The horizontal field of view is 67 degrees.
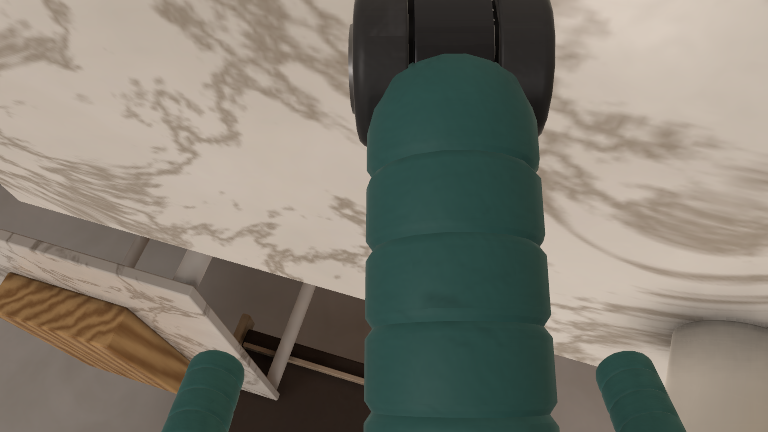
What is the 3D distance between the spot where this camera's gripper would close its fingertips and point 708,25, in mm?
183

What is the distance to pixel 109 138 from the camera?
486mm

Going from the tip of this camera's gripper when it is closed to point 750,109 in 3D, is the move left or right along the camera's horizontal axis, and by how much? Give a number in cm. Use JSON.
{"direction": "right", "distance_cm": 15.8}

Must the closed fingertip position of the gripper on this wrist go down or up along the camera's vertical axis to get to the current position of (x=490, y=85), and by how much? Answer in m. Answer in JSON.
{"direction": "up", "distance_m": 0.023}

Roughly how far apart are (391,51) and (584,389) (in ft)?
10.671

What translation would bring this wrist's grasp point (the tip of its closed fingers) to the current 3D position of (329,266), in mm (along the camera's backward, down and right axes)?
(-464, 38, -63)

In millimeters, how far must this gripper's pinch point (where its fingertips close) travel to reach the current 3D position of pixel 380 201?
88

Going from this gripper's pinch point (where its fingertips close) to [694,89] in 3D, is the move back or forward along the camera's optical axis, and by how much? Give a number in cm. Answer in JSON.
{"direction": "forward", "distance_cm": 13.3}

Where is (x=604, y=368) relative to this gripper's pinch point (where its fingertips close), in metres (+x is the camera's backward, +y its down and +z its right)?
(-0.009, 0.023, 0.045)

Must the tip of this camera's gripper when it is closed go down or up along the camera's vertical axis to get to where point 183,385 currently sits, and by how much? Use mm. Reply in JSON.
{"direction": "down", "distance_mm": 26}

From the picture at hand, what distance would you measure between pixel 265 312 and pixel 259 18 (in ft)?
9.863

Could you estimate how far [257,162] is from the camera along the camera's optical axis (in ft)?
1.464

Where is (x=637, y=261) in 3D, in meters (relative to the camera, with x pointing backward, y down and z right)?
(-0.408, 0.032, 0.177)

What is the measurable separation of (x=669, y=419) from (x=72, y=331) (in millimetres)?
1737

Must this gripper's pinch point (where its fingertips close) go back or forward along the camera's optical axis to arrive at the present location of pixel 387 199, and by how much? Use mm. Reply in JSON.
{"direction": "back", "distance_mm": 88}

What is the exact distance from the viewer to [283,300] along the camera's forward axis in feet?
10.566

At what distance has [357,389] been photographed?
97.19 inches

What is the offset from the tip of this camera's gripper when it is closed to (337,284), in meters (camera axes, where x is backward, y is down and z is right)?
(-0.504, 0.061, -0.058)

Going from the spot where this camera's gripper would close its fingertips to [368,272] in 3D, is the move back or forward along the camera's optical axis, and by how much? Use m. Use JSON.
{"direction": "back", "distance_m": 0.086}

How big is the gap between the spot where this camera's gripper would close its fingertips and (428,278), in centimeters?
9.2
